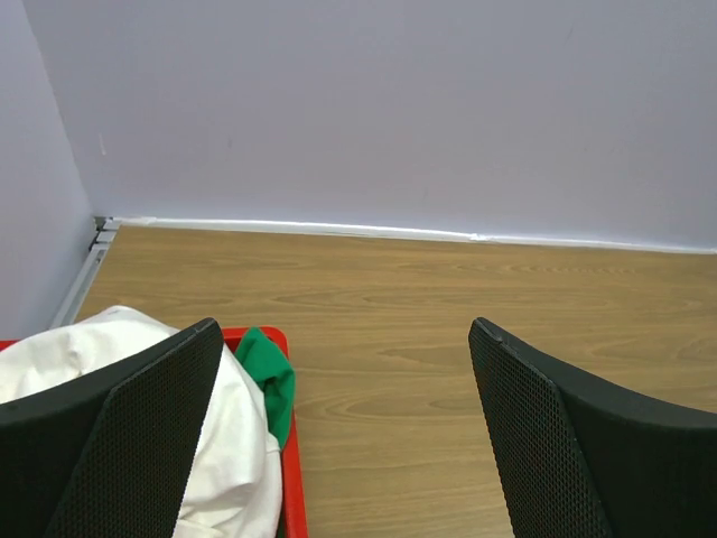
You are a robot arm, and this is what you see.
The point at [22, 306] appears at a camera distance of 49.9 cm.
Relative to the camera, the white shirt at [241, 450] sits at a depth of 29.6 cm.
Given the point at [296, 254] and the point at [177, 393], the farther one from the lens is the point at [296, 254].
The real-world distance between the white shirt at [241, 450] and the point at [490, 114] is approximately 55.0 cm.
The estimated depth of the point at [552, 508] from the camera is 8.7 cm.
